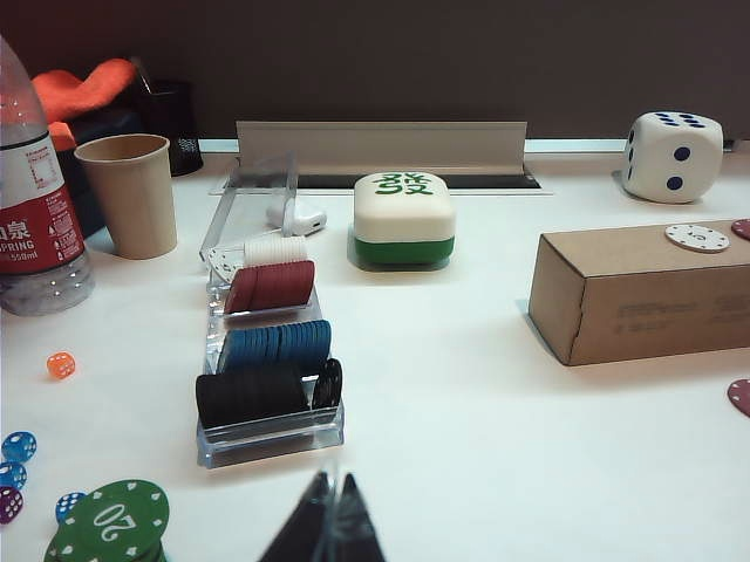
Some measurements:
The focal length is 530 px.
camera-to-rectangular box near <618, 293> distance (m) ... 0.323
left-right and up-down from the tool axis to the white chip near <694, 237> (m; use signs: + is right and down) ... [+0.213, +0.067]
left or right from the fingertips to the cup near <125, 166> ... left
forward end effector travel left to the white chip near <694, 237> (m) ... 0.264
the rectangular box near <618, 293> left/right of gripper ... right
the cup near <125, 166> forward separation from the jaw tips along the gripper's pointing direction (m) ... 0.347
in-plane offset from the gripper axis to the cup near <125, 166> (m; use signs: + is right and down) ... [-0.198, +0.045]
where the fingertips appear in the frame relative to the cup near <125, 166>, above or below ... below
